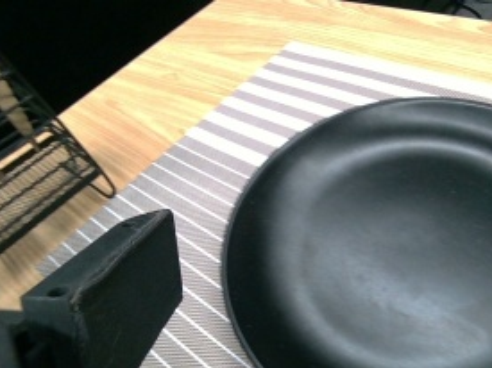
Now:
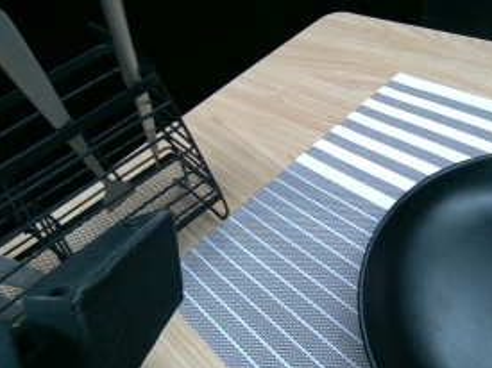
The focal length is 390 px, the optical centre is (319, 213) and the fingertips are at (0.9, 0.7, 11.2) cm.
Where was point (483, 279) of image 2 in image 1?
[350, 224]
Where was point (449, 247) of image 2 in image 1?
[319, 197]
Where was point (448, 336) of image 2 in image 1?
[313, 281]
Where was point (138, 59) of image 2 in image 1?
out of view
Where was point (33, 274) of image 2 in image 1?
out of view
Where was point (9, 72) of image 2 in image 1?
out of view
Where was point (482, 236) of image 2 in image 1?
[351, 185]
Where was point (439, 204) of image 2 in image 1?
[310, 158]
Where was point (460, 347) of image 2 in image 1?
[323, 290]
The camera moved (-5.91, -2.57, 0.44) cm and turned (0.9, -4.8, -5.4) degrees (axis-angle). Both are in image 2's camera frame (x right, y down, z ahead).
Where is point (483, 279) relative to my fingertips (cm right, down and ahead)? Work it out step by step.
In image 1: (350, 224)
Lens distortion: small
Without the rotation = (350, 224) rotated by (-0.9, 4.8, 5.4) degrees = (382, 235)
Disparity in x = 382 − 483 = -101 px
Pixels from centre = 382 − 319 = 63 px
Depth = (focal length × move right − pixels from centre × move ahead) / disparity = (390 × (-5.91) − 63 × 0.44) / (-101) = (-2304.9 − 27.72) / (-101) = -2332.62 / (-101) = 23.1 cm
Right of the camera = (x − centre x) × depth / focal length = (483 − 319) × 23.1 / 390 = 9.7 cm
Down from the camera = (y − centre y) × depth / focal length = (279 − 213) × 23.1 / 390 = 3.9 cm
Offset = (right, down, depth) − fingertips = (9.7, 3.9, 23.1) − (0.9, 0.7, 11.2) = (8.8, 3.2, 11.9) cm
Would the fingertips close on that exact spot? no
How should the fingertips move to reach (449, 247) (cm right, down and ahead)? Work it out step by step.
In image 1: (319, 197)
Lens distortion: small
Without the rotation = (319, 197) rotated by (-0.9, 4.8, 5.4) degrees = (353, 205)
Disparity in x = 353 − 449 = -96 px
Pixels from centre = 353 − 319 = 34 px
Depth = (focal length × move right − pixels from centre × move ahead) / disparity = (390 × (-5.91) − 34 × 0.44) / (-96) = (-2304.9 − 14.96) / (-96) = -2319.86 / (-96) = 24.2 cm
Right of the camera = (x − centre x) × depth / focal length = (449 − 319) × 24.2 / 390 = 8.1 cm
Down from the camera = (y − centre y) × depth / focal length = (247 − 213) × 24.2 / 390 = 2.1 cm
Offset = (right, down, depth) − fingertips = (8.1, 2.1, 24.2) − (0.9, 0.7, 11.2) = (7.2, 1.4, 13.0) cm
Would the fingertips close on that exact spot? no
